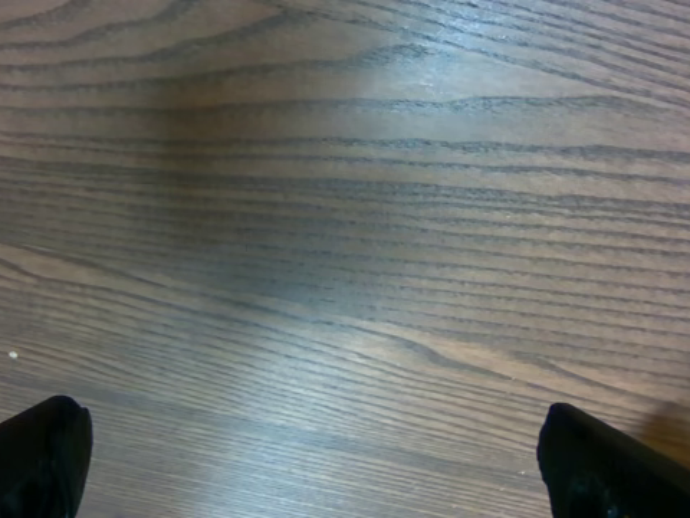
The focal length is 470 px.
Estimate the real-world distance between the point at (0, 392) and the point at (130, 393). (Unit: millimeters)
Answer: 70 millimeters.
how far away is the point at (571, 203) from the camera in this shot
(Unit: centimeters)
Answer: 20.5 centimeters.
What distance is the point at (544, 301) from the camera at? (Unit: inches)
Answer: 8.8 inches.
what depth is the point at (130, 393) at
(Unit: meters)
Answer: 0.233 meters.
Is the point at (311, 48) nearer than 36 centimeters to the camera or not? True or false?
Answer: True.
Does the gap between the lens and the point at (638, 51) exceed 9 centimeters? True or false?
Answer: True.
